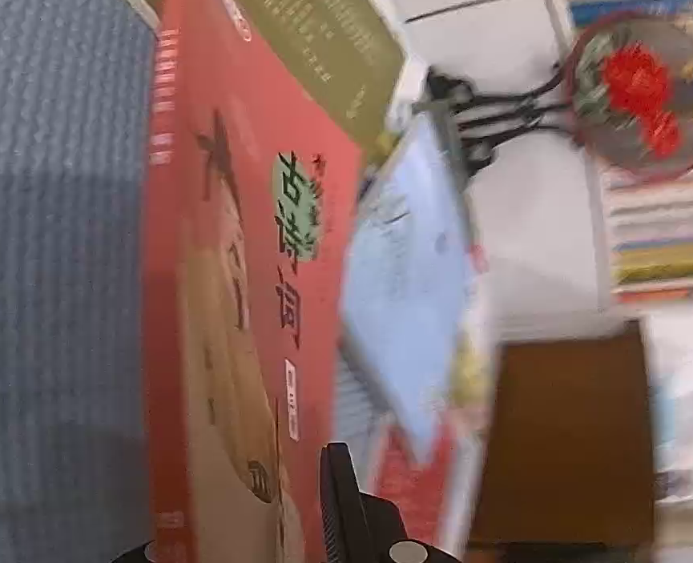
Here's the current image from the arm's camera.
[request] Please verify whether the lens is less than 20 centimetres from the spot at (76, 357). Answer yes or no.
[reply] Yes
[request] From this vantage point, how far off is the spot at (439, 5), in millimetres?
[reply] The spot at (439, 5) sits about 505 millimetres away.
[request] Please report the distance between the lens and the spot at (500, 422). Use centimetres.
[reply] Somewhere near 67.6 centimetres.
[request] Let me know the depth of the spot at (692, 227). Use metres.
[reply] Around 0.610 metres.
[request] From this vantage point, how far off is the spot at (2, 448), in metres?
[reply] Roughly 0.098 metres from the viewpoint.
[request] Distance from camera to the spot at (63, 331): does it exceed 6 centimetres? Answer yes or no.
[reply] Yes
